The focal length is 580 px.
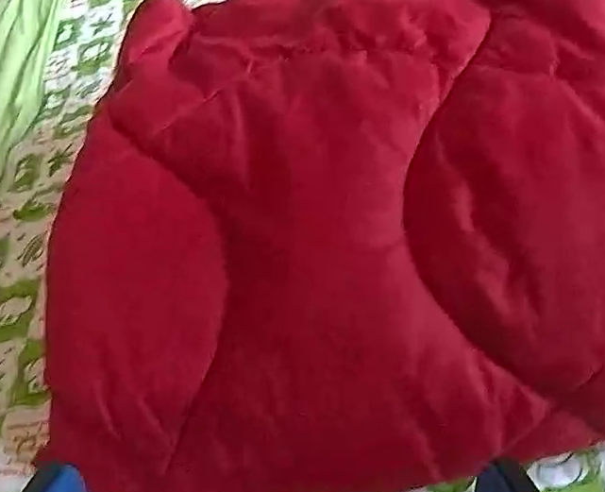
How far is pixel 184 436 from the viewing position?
17.9cm

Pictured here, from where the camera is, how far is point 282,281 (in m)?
0.188

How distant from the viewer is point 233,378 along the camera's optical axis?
0.587 feet

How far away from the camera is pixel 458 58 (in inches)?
8.92

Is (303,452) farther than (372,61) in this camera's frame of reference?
No

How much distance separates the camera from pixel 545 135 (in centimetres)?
18.7

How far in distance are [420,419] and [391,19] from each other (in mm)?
179

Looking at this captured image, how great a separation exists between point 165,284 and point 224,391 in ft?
0.150

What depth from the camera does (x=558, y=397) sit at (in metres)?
0.165

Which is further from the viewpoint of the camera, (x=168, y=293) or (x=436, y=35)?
(x=436, y=35)

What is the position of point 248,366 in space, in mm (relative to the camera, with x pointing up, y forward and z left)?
(-38, 179, 17)

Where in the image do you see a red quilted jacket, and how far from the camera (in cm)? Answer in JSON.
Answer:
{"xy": [497, 220], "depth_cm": 17.6}

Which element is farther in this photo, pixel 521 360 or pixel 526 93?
pixel 526 93

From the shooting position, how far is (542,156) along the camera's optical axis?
0.183 m

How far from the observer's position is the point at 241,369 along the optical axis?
17.9 cm

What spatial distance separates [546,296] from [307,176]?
93 mm

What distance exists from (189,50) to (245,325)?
0.601 feet

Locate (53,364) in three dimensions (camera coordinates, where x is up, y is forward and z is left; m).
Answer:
(-0.043, 0.198, 0.092)
